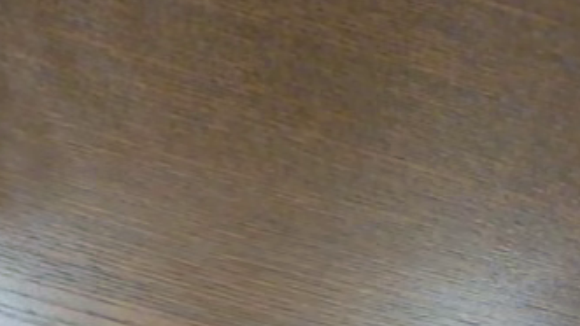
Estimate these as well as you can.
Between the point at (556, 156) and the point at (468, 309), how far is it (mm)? 61 millimeters
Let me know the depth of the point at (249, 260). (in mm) 204 millimeters
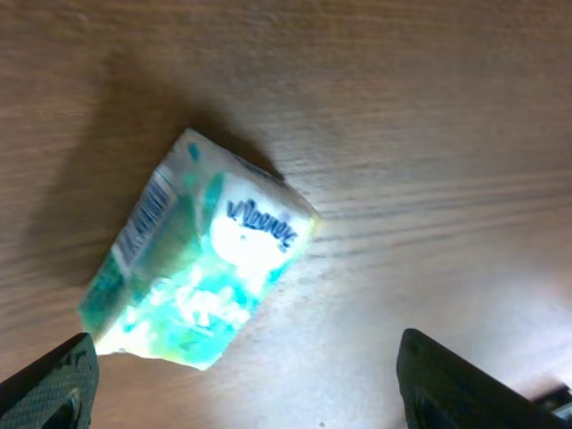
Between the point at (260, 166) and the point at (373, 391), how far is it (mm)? 223 millimeters
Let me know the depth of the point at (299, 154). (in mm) 144 millimeters
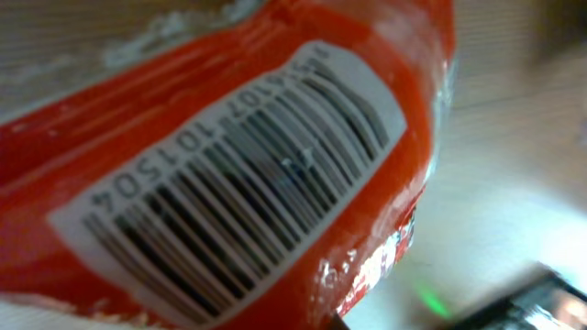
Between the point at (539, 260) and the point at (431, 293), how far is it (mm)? 212 millimeters
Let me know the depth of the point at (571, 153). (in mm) 227 millimeters
